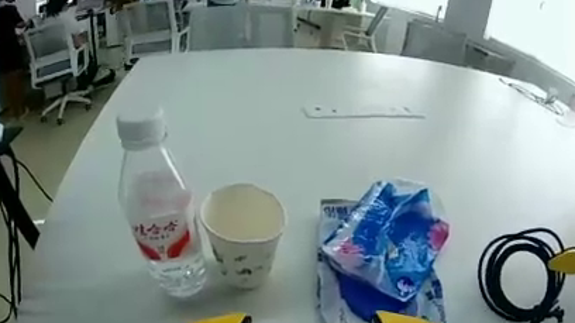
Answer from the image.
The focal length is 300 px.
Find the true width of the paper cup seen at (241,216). 0.064m
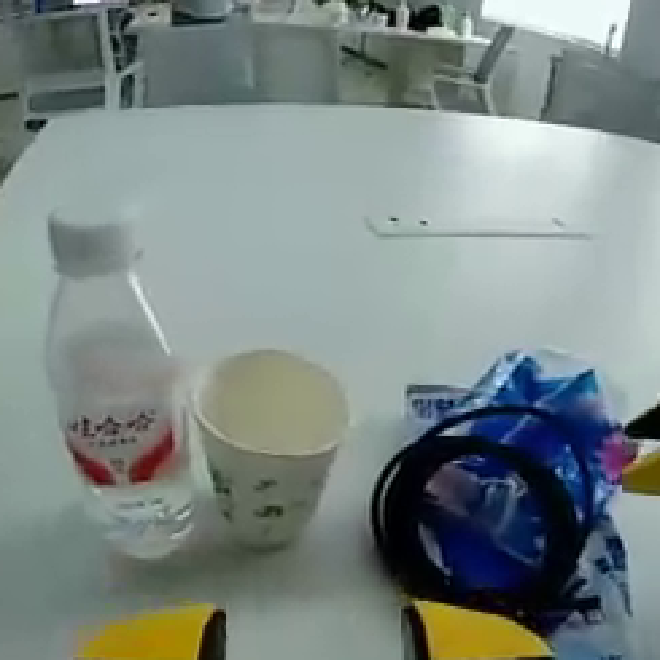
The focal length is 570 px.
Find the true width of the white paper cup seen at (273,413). 0.063m
